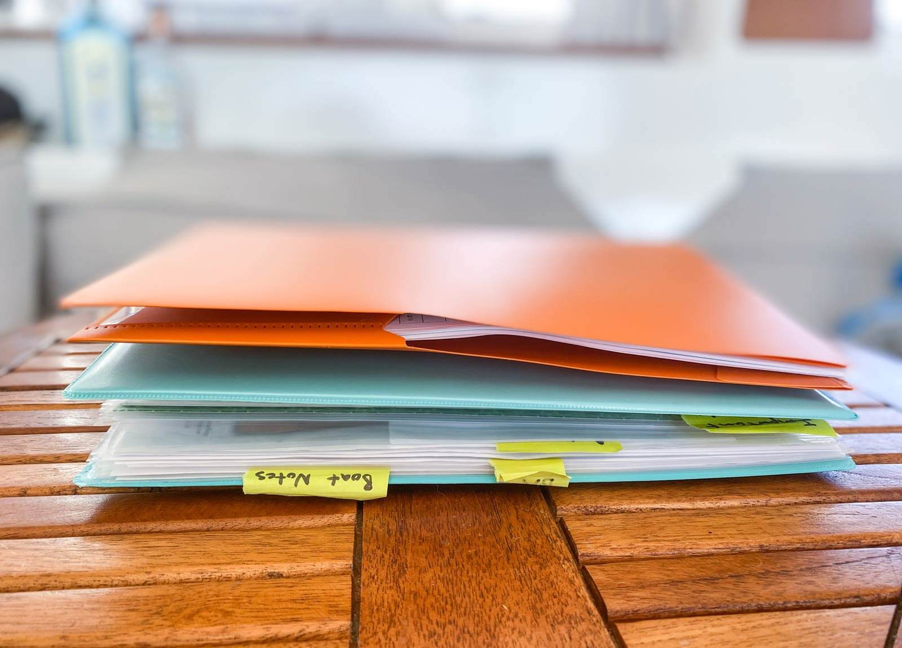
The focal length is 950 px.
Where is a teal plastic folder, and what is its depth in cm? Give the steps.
Pixel: (416, 382)
Endpoints: (85, 371), (854, 414)
Size in pixels = √((854 - 85)² + (414 - 371)²) = 770 px
Actual size ≈ 30.0 cm
Depth = focal length × actual size / size in pixels = 950 × 30.0 / 770 = 37.0 cm
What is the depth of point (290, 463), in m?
0.37
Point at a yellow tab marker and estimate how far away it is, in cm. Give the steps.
Pixel: (760, 425)
Endpoints: (684, 419), (835, 432)
Size in pixels = √((835 - 684)² + (432 - 419)²) = 152 px
Actual size ≈ 6.2 cm
Depth = focal length × actual size / size in pixels = 950 × 6.2 / 152 = 38.8 cm
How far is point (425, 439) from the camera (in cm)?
37.2
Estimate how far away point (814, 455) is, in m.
0.39
